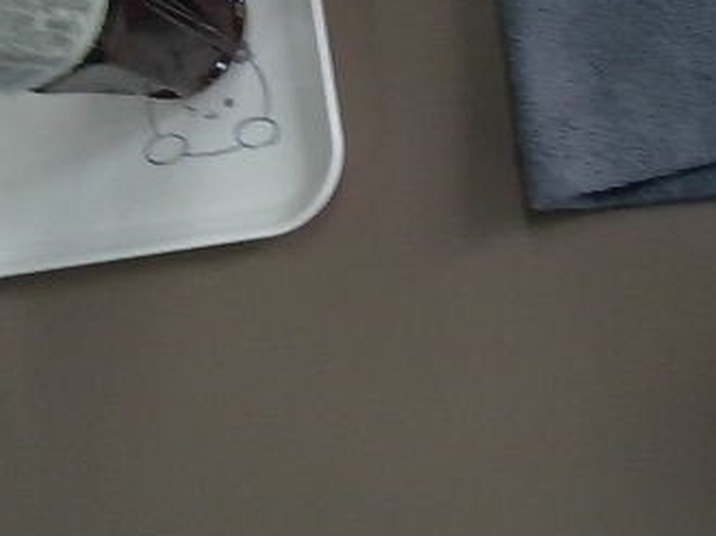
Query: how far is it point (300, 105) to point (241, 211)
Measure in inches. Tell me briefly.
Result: They're about 2.0 inches apart.
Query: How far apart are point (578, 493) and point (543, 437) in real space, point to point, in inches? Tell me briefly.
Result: They're about 1.0 inches apart.
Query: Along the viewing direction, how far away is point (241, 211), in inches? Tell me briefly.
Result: Its depth is about 16.4 inches.
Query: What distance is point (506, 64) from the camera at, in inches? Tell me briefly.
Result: Approximately 14.6 inches.
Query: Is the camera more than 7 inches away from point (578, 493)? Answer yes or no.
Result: yes
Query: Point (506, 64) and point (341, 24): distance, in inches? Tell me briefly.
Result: I'd say 2.7 inches.
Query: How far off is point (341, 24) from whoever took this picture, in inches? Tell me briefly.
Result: About 15.4 inches.
